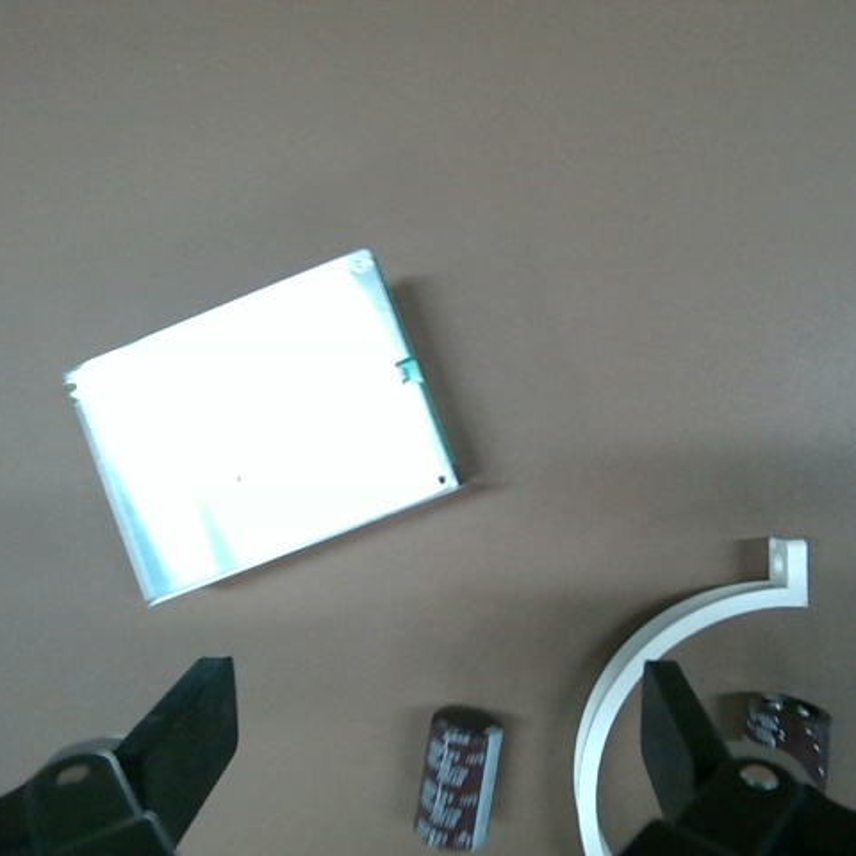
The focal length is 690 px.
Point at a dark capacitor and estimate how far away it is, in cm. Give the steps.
Location: (462, 774)
Opposite edges: (423, 773), (494, 785)
Size in the image = sqrt((494 - 423)**2 + (785 - 773)**2) = 72 px
True size ~ 2.8 cm
Distance from the camera = focal length * true size / size in the image = 690 * 2.8 / 72 = 26.8 cm
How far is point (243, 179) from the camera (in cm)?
30.7
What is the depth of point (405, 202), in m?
0.301
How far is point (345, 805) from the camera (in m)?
0.299
